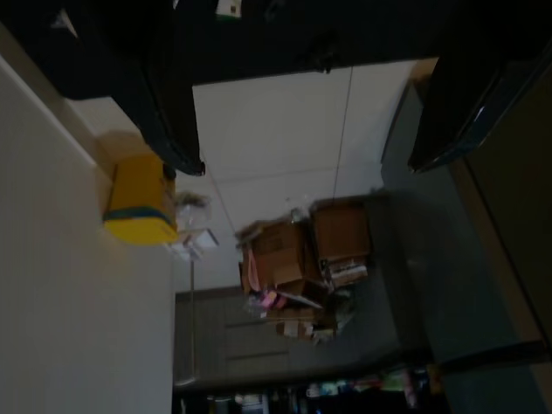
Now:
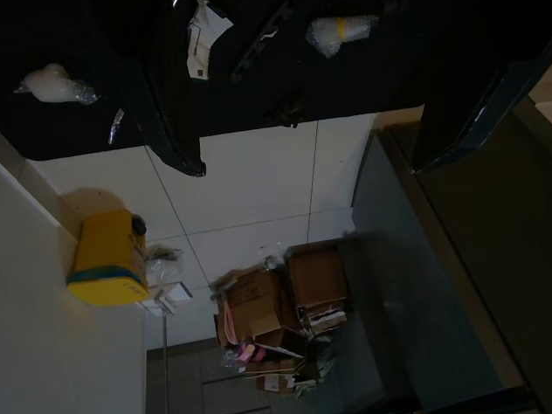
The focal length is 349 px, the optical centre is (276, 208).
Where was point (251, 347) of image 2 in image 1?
[273, 294]
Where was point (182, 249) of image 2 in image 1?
[211, 196]
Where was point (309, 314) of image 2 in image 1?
[331, 267]
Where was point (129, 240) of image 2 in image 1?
[160, 184]
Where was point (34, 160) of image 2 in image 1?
[71, 99]
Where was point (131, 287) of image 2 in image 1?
[161, 228]
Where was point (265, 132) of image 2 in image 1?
[297, 78]
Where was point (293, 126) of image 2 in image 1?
[326, 71]
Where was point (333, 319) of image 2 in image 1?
[354, 273]
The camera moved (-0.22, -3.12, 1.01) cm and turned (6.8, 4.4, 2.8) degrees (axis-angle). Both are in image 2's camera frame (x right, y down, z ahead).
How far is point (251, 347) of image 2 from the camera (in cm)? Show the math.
Match in image 1: (273, 294)
Lens distortion: small
Without the rotation = (273, 294) rotated by (-6.8, -4.4, -2.8) degrees = (251, 341)
Shift in y = 341 - 347 = -6 px, too small to triangulate
Estimated depth: about 161.9 cm
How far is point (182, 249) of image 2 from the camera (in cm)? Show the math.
Match in image 1: (211, 196)
Lens distortion: small
Without the rotation = (211, 196) rotated by (-6.8, -4.4, -2.8) degrees = (183, 242)
Shift in y = 242 - 249 = -7 px, too small to triangulate
Estimated depth: about 152.5 cm
